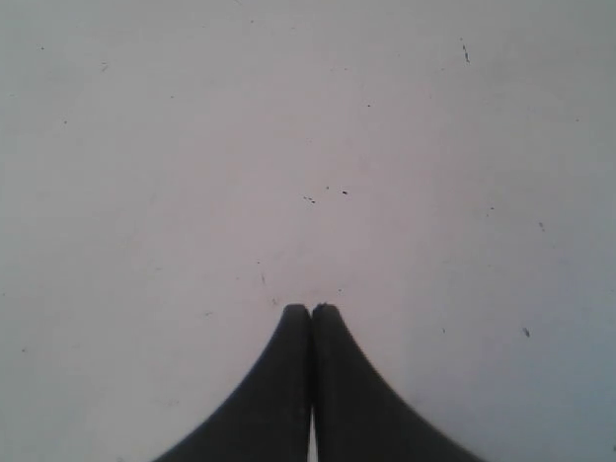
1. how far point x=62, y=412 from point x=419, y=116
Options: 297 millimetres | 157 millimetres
297 millimetres
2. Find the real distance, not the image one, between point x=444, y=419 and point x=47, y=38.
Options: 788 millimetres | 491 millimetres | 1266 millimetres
491 millimetres
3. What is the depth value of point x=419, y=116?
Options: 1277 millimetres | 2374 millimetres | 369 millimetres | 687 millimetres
369 millimetres
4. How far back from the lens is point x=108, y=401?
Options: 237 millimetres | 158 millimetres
237 millimetres
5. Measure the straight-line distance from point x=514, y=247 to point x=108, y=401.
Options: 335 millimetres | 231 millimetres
231 millimetres
